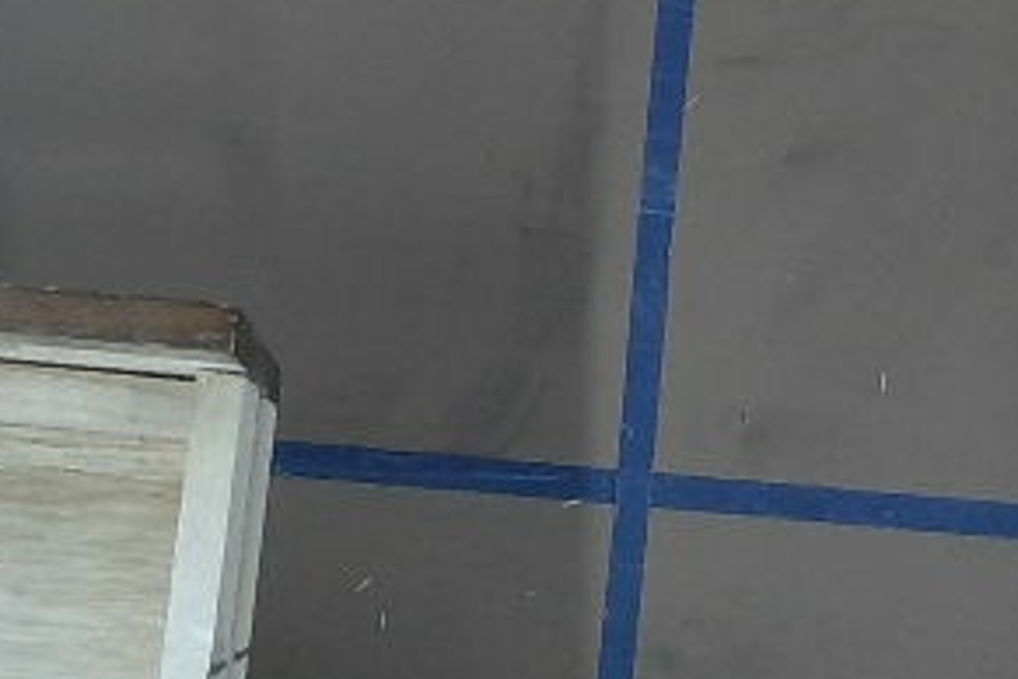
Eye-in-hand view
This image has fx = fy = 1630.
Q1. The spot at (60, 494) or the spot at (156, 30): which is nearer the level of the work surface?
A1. spot at (156, 30)

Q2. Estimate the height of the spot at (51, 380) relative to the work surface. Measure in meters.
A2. 0.124

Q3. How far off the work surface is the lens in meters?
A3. 0.447

